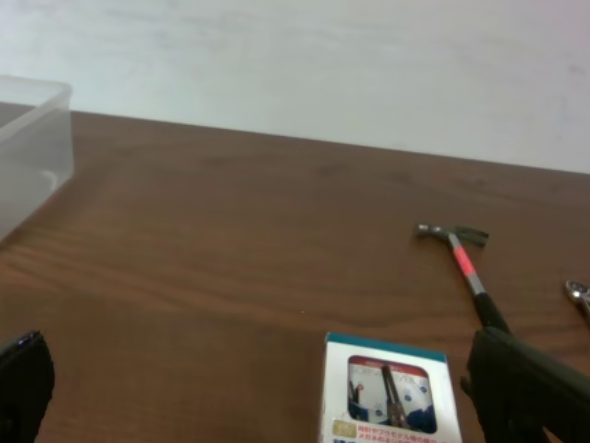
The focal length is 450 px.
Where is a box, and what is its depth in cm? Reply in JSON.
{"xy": [387, 388], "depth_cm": 26.4}
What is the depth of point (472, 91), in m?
0.545
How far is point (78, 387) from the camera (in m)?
0.272
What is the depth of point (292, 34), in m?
0.540
